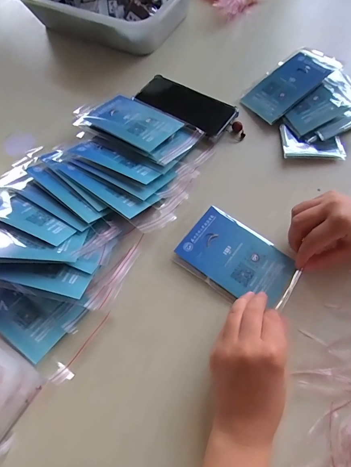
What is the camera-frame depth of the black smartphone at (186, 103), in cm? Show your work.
Edge pixels: (148, 82), (229, 125)
True span parallel to the image plane ≈ 14.7 cm
Apparent span = sqrt((229 - 148)^2 + (125 - 82)^2) = 92 px
Focal length ≈ 310 px
Depth = focal length * true span / apparent span = 310 * 14.7 / 92 = 49.5 cm
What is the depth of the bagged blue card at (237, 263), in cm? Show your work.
Edge pixels: (190, 230), (290, 294)
True span parallel to the image plane ≈ 14.6 cm
Apparent span = sqrt((290 - 190)^2 + (294 - 230)^2) = 119 px
Depth = focal length * true span / apparent span = 310 * 14.6 / 119 = 38.0 cm
